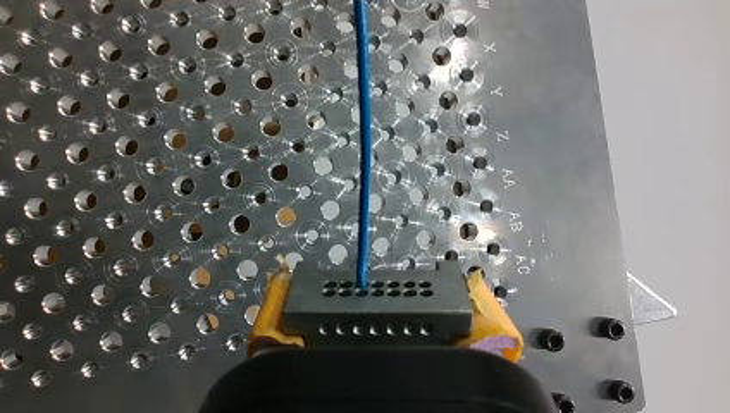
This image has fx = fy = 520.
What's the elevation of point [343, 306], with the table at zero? 12.1 centimeters
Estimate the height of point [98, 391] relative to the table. 0.0 centimeters
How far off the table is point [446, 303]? 12.4 centimeters
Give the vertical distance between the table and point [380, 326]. 12.3 centimeters
